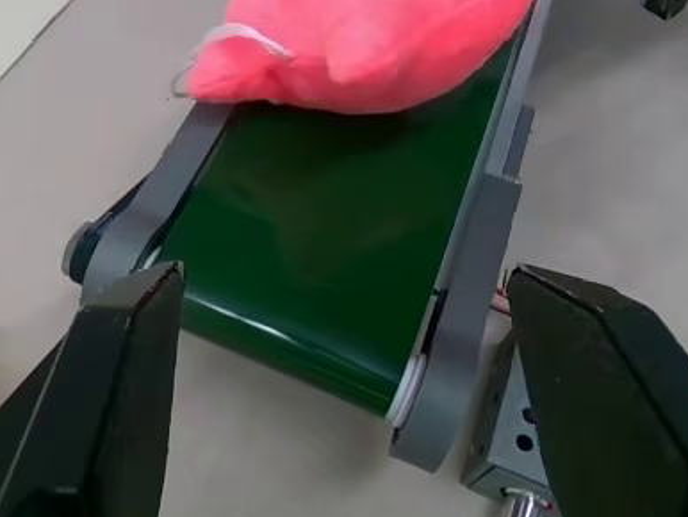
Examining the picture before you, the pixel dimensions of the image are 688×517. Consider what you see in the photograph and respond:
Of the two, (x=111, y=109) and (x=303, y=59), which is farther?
(x=111, y=109)

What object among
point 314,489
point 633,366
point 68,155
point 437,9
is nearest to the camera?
point 633,366

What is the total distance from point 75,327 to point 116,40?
29.1cm

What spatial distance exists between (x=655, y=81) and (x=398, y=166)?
0.20 metres

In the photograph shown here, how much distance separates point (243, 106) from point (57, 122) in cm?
12.0

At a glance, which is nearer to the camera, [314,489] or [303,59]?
[303,59]

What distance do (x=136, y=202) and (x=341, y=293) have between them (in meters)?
0.07

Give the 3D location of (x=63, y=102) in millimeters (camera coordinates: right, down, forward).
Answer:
(-127, -70, 306)

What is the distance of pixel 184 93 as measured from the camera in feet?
0.68

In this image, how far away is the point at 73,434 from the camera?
0.06 m

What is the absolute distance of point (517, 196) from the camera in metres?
0.23

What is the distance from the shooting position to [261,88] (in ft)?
0.66

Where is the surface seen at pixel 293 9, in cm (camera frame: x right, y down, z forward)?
(-1.4, -6.8, 19.0)

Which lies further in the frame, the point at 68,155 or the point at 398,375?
the point at 68,155

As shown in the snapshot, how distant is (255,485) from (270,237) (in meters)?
0.09

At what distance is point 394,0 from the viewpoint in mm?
179

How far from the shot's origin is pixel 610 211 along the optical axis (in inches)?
12.17

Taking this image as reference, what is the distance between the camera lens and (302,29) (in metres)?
0.19

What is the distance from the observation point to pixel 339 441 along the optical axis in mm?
242

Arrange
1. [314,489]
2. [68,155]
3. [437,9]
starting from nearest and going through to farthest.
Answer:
1. [437,9]
2. [314,489]
3. [68,155]

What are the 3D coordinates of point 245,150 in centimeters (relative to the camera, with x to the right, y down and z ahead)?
(-3.1, -3.4, 21.8)

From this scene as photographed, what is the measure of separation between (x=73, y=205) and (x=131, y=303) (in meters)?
0.22

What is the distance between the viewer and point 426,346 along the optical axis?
19.5 cm
